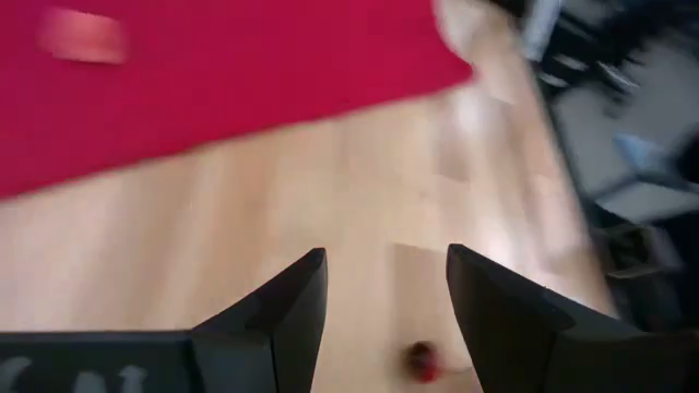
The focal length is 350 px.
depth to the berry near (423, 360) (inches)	8.5
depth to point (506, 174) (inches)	14.0
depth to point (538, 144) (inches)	16.0
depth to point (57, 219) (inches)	7.1
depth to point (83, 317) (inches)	6.6
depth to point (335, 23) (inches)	13.4
